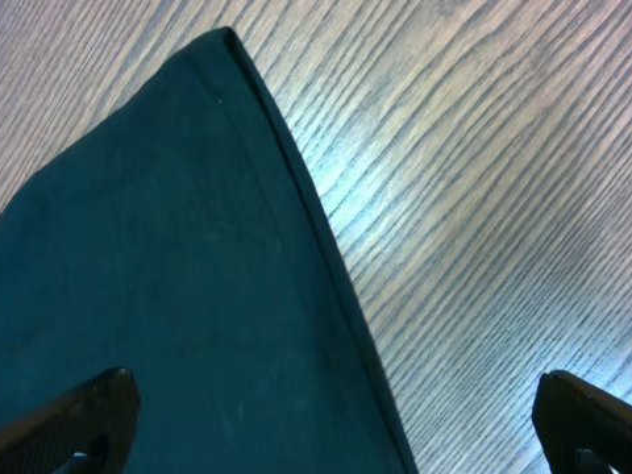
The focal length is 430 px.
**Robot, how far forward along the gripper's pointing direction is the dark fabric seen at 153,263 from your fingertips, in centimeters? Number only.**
12.7

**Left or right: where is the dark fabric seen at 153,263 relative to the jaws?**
left

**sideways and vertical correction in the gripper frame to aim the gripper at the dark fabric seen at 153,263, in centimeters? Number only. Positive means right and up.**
(-9.8, -3.7)

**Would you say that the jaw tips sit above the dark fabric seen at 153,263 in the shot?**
no

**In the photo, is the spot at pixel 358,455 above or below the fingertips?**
below

